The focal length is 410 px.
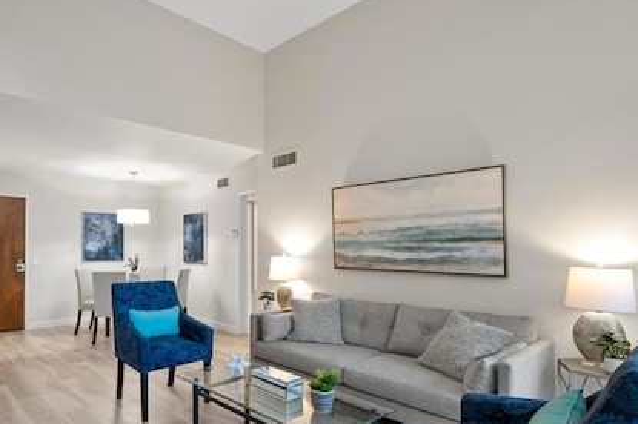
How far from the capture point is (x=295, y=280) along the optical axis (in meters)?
4.46

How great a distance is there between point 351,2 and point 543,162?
7.84ft

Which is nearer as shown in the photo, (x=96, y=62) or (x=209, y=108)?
(x=96, y=62)

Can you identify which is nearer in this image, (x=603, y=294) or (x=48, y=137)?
(x=603, y=294)

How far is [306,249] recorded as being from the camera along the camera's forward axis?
14.6ft

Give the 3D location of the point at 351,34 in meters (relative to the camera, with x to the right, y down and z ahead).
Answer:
(0.28, -1.72, 4.24)

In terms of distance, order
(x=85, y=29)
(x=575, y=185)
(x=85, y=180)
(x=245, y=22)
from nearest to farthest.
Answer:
1. (x=575, y=185)
2. (x=85, y=29)
3. (x=245, y=22)
4. (x=85, y=180)

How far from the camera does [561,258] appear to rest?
9.54ft

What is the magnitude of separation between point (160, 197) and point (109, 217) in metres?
1.00

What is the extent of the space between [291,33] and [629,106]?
10.6 feet

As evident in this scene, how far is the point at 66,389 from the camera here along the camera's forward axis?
10.7ft

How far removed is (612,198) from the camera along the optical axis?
2759mm

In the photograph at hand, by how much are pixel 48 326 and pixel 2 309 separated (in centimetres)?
66

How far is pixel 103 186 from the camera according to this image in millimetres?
6591

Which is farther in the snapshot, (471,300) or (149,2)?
(149,2)

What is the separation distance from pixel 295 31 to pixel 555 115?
2.83 metres

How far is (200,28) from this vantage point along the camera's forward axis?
4428 millimetres

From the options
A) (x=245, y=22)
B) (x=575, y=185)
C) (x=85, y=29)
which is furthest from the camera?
(x=245, y=22)

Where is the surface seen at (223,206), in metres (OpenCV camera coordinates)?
(-1.46, -0.06, 6.04)

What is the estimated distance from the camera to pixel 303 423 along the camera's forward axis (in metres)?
2.00

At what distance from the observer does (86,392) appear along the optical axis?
10.5 feet

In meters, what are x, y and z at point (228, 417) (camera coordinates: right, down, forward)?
(-0.69, 1.54, 2.87)

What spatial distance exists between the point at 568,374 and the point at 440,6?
117 inches
